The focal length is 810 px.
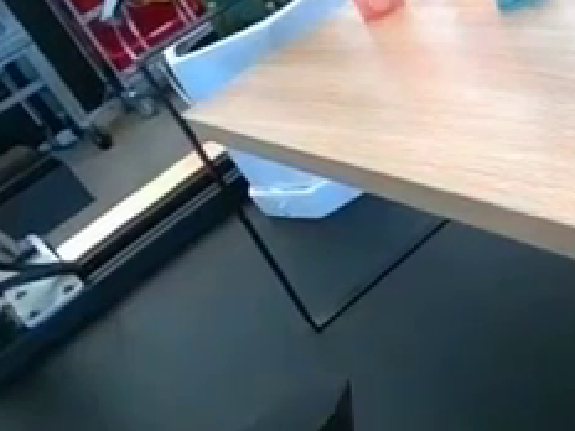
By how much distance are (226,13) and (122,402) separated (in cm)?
26.0

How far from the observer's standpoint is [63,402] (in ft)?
1.846

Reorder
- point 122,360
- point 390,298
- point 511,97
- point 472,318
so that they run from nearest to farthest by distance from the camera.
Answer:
point 511,97 → point 472,318 → point 390,298 → point 122,360

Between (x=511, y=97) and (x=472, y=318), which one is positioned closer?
(x=511, y=97)

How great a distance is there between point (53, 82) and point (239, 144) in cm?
385.8

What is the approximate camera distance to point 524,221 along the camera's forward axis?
0.653ft

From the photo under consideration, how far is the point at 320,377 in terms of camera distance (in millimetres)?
433

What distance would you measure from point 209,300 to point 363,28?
0.253 m

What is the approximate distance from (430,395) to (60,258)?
457mm

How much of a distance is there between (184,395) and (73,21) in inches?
149.66

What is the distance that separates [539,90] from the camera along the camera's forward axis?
0.806 feet

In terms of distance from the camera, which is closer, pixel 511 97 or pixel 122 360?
pixel 511 97

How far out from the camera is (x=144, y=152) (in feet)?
12.346

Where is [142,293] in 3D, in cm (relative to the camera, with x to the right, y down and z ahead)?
(-10.6, 6.1, 64.5)

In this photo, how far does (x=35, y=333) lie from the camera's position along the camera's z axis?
2.094 feet

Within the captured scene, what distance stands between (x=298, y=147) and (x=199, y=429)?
213mm

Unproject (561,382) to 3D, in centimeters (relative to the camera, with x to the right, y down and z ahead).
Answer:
(12.1, 7.4, 33.7)

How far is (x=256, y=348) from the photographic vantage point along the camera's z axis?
0.494 metres

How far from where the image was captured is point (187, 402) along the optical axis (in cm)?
48.4

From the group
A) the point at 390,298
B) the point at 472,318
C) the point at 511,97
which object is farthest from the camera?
the point at 390,298

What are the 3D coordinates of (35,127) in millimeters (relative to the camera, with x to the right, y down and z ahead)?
(-1143, -402, 4110)

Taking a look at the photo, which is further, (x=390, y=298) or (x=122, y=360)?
(x=122, y=360)

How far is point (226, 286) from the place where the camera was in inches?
22.93
